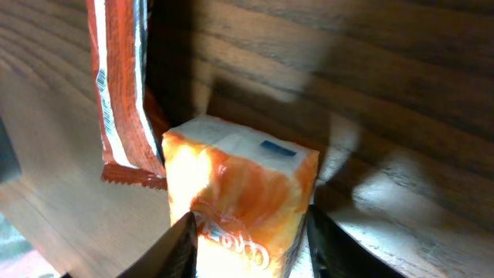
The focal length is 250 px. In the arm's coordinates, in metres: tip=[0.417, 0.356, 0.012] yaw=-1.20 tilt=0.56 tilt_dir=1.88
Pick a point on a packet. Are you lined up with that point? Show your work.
Packet: pixel (241, 173)
Spot straight below the gripper: (244, 229)
Offset right in the picture ≈ 0.004 m
Offset up in the picture ≈ 0.029 m
Picture right, in the arm's axes = (cos(yaw), sin(yaw)) = (cos(-1.20), sin(-1.20)) = (0.362, -0.932)
Picture up, in the arm's axes = (-sin(yaw), cos(yaw)) = (0.932, 0.362)
Move = offset right * picture right + offset up * picture up = 0.004 * (0.362, -0.932) + 0.029 * (0.932, 0.362) = (0.028, 0.007) m
Target = tip + move = (0.417, 0.356) + (0.028, 0.007) = (0.445, 0.363) m
Distance to move = sqrt(0.028^2 + 0.007^2) = 0.029 m
Lined up (within 0.02 m)? 0.029 >= 0.02, so no
